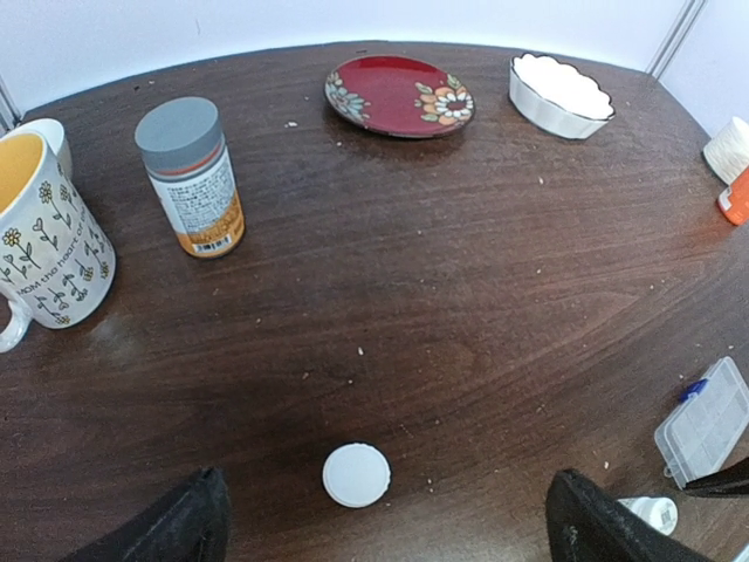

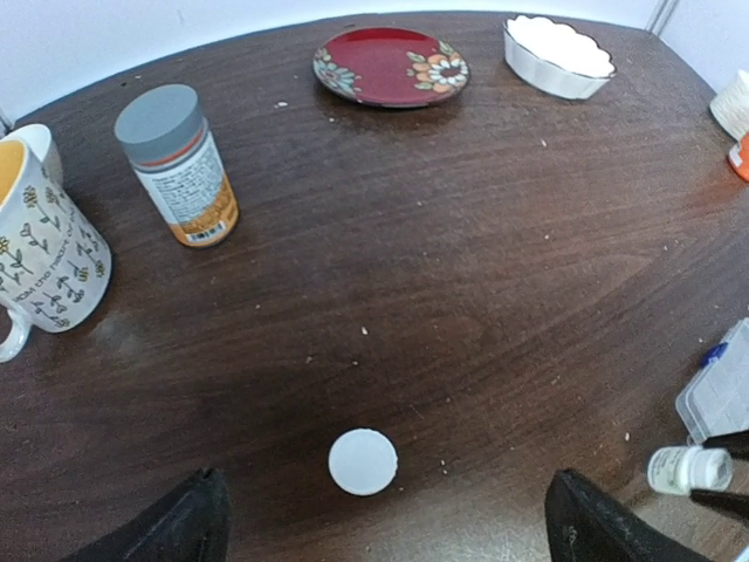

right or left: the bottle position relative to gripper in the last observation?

Left.

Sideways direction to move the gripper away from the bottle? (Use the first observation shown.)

Right.

